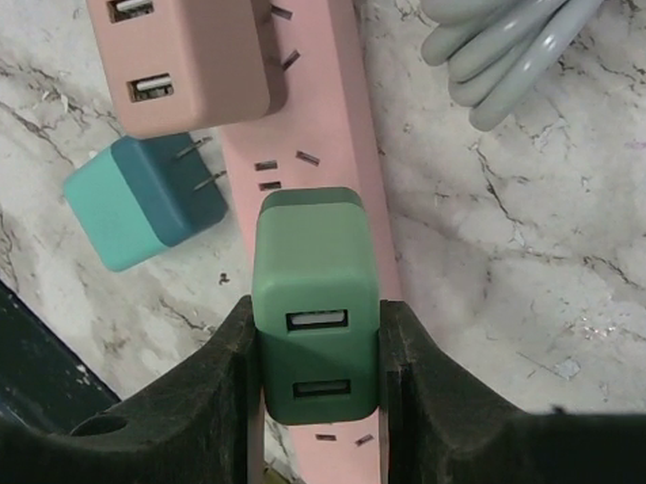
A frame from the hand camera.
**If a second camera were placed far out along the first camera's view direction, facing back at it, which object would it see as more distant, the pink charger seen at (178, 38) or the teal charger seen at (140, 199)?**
The pink charger.

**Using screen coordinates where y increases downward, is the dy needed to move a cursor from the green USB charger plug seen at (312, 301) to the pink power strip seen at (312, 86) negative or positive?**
Negative.

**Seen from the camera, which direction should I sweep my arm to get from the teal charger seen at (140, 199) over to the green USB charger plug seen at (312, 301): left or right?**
Right.

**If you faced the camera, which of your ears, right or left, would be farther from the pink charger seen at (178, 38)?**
Left.

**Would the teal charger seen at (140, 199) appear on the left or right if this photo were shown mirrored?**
Right.

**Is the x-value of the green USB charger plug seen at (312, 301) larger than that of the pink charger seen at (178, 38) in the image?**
Yes.

